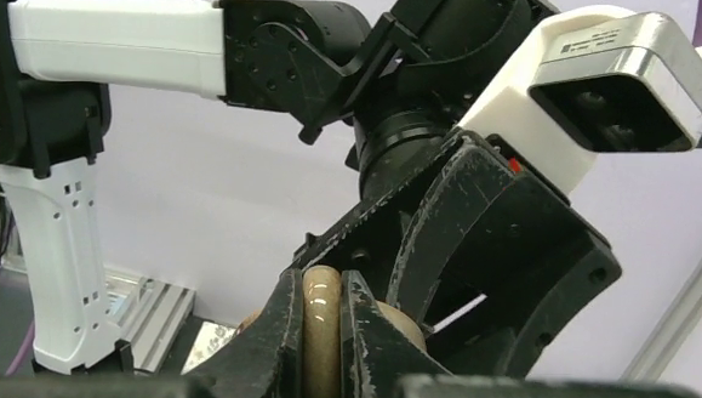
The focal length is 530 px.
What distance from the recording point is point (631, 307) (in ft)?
2.623

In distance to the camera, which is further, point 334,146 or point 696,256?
point 696,256

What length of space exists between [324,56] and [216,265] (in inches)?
23.62

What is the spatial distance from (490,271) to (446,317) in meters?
0.033

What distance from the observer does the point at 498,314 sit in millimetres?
207

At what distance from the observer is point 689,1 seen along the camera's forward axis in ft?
1.993

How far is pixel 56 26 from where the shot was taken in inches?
13.08

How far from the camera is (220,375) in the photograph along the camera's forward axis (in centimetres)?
7.4

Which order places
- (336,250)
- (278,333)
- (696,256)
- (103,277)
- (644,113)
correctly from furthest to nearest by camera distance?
(696,256), (103,277), (336,250), (644,113), (278,333)

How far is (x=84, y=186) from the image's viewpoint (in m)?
0.426

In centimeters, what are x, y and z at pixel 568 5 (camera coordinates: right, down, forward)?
(25.0, -22.3, 62.2)

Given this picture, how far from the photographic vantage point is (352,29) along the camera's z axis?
0.944 ft

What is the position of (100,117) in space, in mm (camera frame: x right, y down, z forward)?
(-208, -68, 425)

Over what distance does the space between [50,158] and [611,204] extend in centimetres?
68.4

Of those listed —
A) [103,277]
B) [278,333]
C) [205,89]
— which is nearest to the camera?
[278,333]

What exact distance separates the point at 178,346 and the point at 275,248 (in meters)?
0.199

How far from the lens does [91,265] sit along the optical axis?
45.0 centimetres

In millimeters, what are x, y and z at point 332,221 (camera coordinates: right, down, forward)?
(-27, 32, 740)

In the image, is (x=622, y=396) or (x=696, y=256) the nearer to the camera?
(x=622, y=396)

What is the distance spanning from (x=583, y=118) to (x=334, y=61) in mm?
130

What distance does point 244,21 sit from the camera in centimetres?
27.4

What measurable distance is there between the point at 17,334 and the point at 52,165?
39.8 centimetres

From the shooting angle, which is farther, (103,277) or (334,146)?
(334,146)
